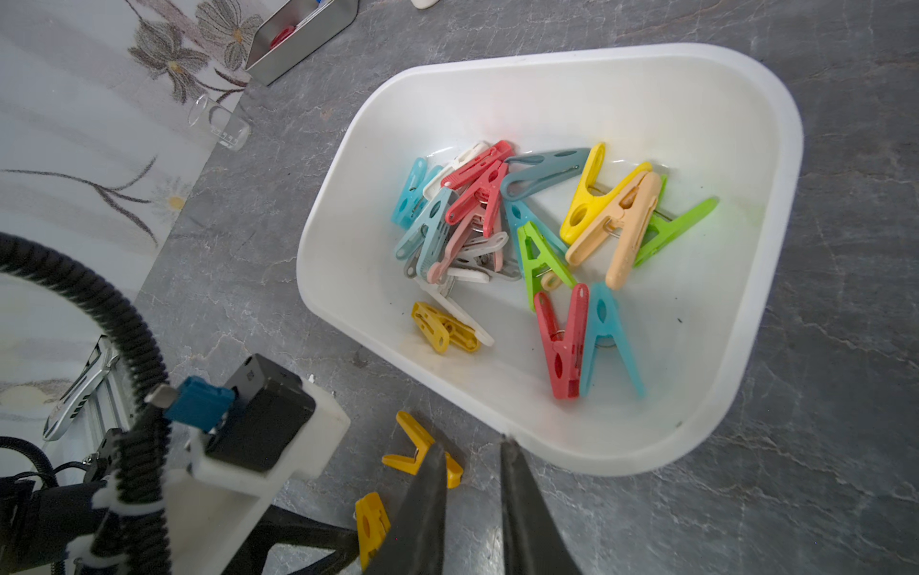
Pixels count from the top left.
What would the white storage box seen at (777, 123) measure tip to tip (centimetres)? 24.6 centimetres or so.
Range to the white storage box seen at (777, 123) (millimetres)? Around 111 millimetres.
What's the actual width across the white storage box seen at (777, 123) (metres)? 0.163 metres, roughly.
